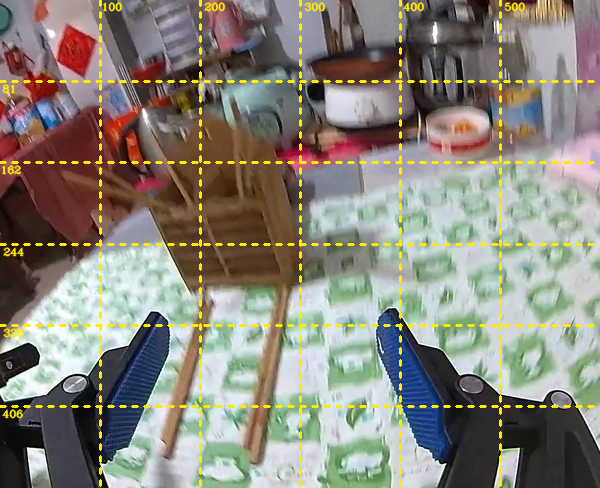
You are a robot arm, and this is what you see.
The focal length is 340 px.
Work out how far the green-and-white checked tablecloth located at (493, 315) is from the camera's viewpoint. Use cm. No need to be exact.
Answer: 26 centimetres
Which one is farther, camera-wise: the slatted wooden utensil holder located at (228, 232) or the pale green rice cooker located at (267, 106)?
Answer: the pale green rice cooker
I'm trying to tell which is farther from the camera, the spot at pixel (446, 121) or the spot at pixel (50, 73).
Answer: the spot at pixel (50, 73)
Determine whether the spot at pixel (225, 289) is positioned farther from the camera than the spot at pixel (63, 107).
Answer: no
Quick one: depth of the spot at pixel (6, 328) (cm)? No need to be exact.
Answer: 134 centimetres
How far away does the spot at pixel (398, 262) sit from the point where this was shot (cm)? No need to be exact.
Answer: 36 centimetres
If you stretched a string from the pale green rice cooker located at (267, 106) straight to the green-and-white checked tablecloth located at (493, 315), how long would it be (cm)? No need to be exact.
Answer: 67 centimetres
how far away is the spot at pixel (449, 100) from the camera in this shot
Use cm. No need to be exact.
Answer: 66 centimetres
